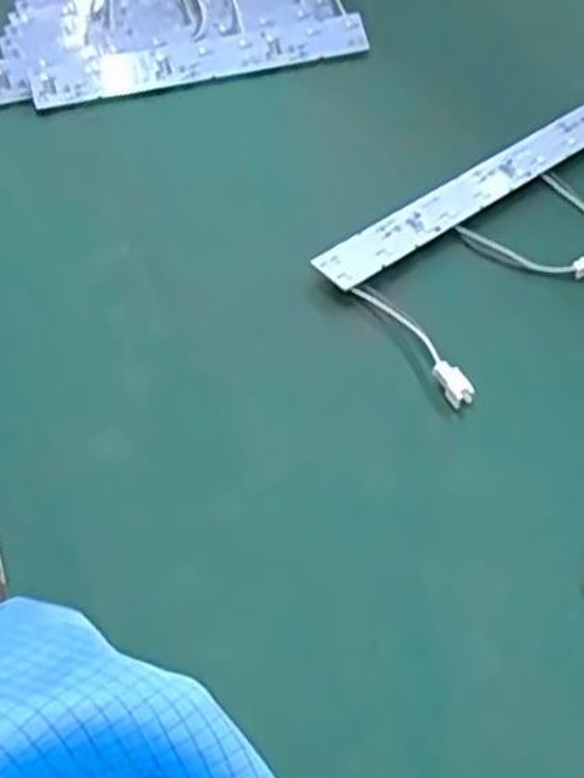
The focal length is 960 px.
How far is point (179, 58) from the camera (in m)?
0.551
